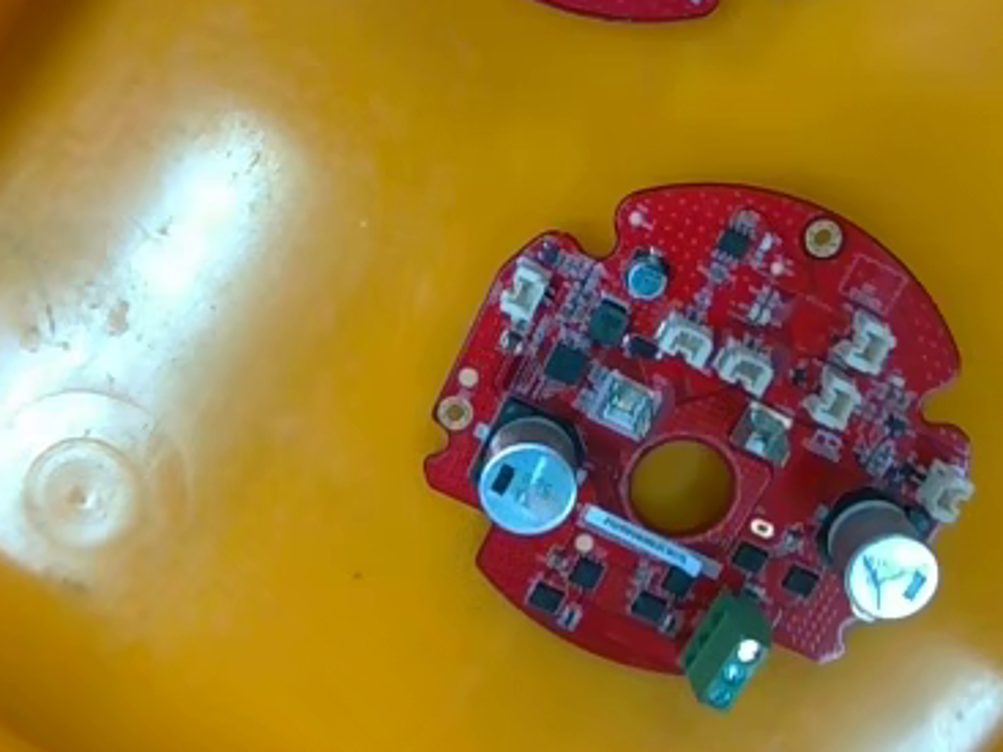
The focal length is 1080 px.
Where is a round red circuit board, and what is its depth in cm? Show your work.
Pixel: (701, 422)
Edges: (473, 326), (940, 534)
Size in the image = sqrt((940 - 473)**2 + (534 - 326)**2) = 511 px
Physical size ~ 9.2 cm
Distance = focal length * physical size / size in the image = 1080 * 9.2 / 511 = 19.4 cm
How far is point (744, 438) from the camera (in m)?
0.188
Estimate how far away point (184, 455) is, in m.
0.194
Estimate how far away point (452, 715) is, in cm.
20.7
